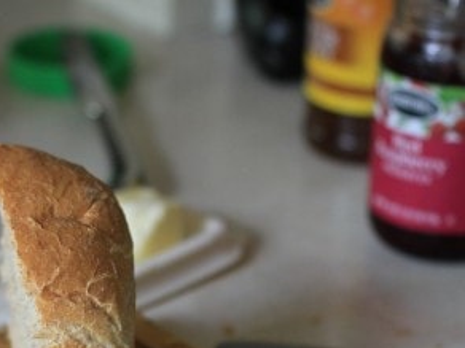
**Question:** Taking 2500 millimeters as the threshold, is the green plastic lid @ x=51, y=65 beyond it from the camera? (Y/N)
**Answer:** N.

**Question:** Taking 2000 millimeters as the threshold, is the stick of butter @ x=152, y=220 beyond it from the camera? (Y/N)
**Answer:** N.

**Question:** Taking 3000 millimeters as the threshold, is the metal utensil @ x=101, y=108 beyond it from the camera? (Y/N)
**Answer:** N.

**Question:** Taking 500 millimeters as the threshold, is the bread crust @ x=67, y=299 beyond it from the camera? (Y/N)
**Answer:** Y.

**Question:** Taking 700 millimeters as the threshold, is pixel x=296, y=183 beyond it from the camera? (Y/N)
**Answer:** Y.

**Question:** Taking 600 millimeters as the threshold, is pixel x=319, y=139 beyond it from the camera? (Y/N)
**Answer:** Y.

